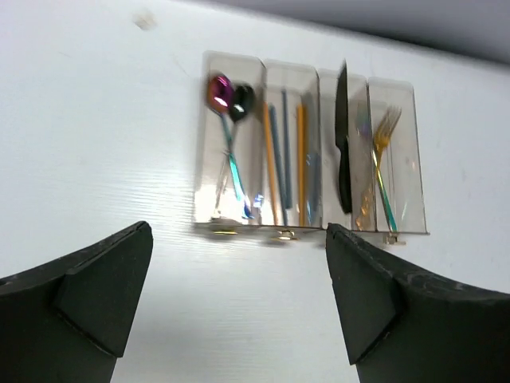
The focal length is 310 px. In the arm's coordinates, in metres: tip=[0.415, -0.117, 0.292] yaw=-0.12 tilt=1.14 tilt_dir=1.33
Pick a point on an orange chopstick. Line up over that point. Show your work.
Orange chopstick: at (266, 112)
Where the gripper would land: (194, 255)
Gap right in the image: about 0.098 m
Gap up in the image: about 0.214 m
Image right, in the arm's axes = (cos(yaw), sin(yaw)) = (cos(-0.12), sin(-0.12)) = (0.993, -0.120)
Image up, in the arm's axes = (-sin(yaw), cos(yaw)) = (0.120, 0.993)
Move = gap right * image right + gap up * image up = 0.098 * (0.993, -0.120) + 0.214 * (0.120, 0.993) = (0.123, 0.201) m
New position = tip + move = (0.415, -0.117) + (0.123, 0.201) = (0.538, 0.084) m
Length of the move = sqrt(0.123^2 + 0.201^2) = 0.236 m
Lined up to begin with (within 0.02 m)? 0.236 >= 0.02, so no
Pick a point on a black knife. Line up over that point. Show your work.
Black knife: at (340, 104)
Where the gripper would land: (194, 255)
Gap right in the image: about 0.196 m
Gap up in the image: about 0.215 m
Image right, in the arm's axes = (cos(yaw), sin(yaw)) = (cos(-0.12), sin(-0.12)) = (0.993, -0.120)
Image up, in the arm's axes = (-sin(yaw), cos(yaw)) = (0.120, 0.993)
Move = gap right * image right + gap up * image up = 0.196 * (0.993, -0.120) + 0.215 * (0.120, 0.993) = (0.220, 0.190) m
New position = tip + move = (0.415, -0.117) + (0.220, 0.190) = (0.635, 0.073) m
Length of the move = sqrt(0.220^2 + 0.190^2) = 0.291 m
Lined up to begin with (within 0.02 m)? 0.291 >= 0.02, so no
